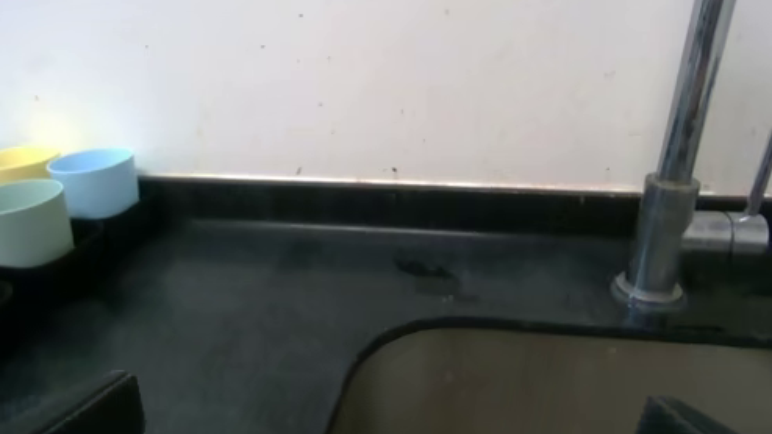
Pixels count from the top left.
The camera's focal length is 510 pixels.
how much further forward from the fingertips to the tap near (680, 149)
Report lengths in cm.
The tap near (680, 149): 27.5 centimeters.
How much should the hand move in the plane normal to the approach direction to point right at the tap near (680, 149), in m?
It's 0.201 meters right and 0.045 meters down in the gripper's frame.
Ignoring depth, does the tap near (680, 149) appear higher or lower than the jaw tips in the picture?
The tap near (680, 149) is higher in the picture.
